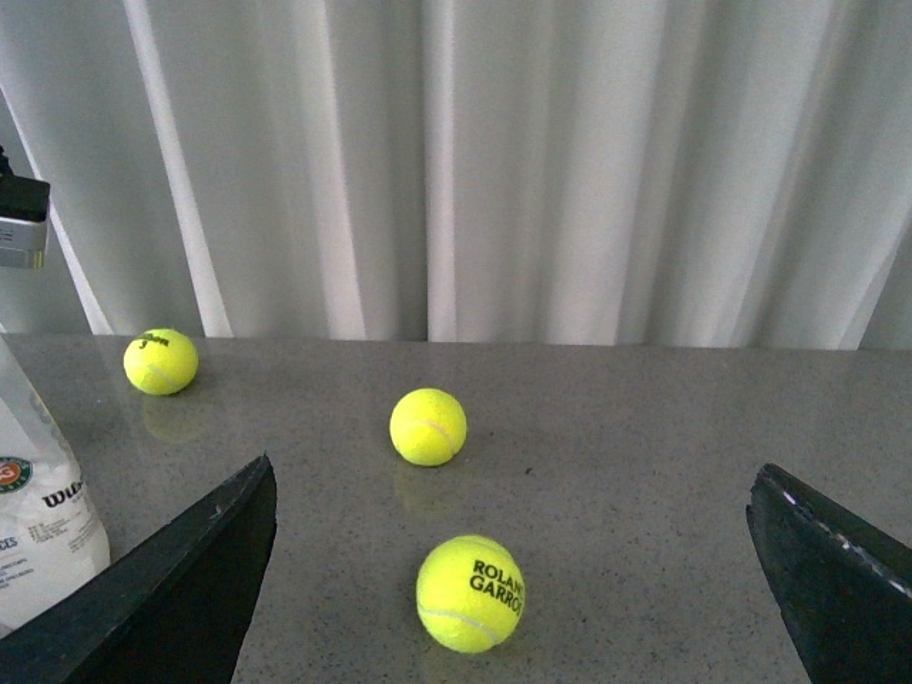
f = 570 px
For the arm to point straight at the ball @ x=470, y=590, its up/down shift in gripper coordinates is 0.220 m down.
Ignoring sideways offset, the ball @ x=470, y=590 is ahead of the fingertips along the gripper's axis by 0.141 m.
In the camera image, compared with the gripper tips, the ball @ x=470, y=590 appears lower.
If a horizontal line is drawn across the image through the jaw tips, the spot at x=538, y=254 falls above it.
